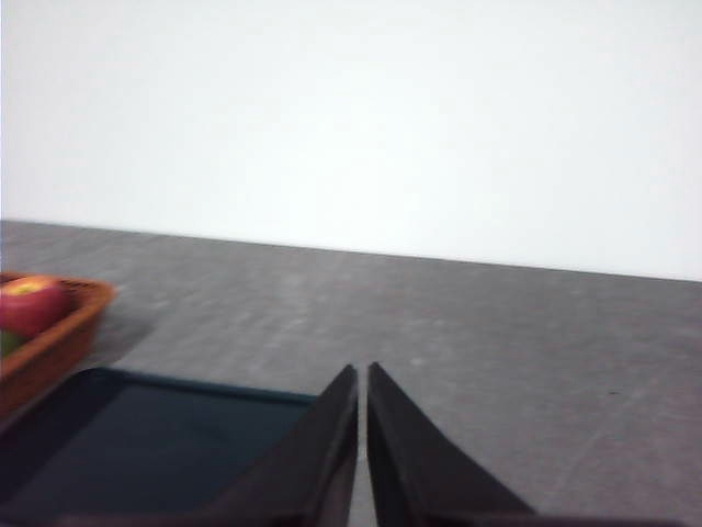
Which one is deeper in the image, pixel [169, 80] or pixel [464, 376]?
Pixel [169, 80]
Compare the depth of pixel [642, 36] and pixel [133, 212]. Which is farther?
Pixel [133, 212]
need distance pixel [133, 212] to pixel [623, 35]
76.2 centimeters
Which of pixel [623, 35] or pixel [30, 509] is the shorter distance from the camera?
Pixel [30, 509]
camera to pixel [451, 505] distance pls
6.7 centimeters
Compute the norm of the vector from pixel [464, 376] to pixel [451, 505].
44.2 centimeters
